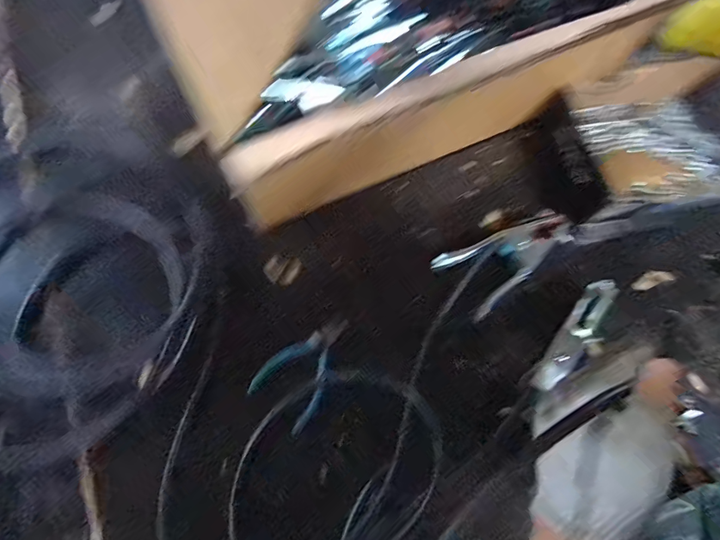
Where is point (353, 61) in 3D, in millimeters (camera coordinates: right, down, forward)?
(-8, -246, 479)

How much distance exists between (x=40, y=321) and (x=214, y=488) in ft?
0.830

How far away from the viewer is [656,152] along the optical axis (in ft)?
1.771

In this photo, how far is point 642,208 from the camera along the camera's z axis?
20.12 inches

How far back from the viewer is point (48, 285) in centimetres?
44.9

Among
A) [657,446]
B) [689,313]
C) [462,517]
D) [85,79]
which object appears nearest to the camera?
[657,446]

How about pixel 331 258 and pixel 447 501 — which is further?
pixel 331 258

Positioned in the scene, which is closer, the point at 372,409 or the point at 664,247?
the point at 372,409

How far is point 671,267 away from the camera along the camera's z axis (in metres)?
0.492

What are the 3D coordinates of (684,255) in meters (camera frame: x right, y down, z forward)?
(0.396, -0.018, 0.497)

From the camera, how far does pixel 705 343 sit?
458 mm

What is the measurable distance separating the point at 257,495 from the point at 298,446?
0.057 m

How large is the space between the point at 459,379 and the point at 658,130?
17.12 inches

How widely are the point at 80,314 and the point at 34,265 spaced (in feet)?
0.319

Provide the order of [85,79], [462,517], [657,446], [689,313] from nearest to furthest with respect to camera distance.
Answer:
[657,446] < [462,517] < [689,313] < [85,79]

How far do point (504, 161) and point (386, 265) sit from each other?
0.204m

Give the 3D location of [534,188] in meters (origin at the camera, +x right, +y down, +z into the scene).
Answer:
(0.222, -0.105, 0.519)

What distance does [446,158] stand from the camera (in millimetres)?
536

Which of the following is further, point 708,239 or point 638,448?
point 708,239

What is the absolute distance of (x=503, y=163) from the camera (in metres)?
0.527

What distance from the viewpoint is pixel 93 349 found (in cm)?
42.0

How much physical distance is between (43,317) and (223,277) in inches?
7.34

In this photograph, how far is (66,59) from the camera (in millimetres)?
551
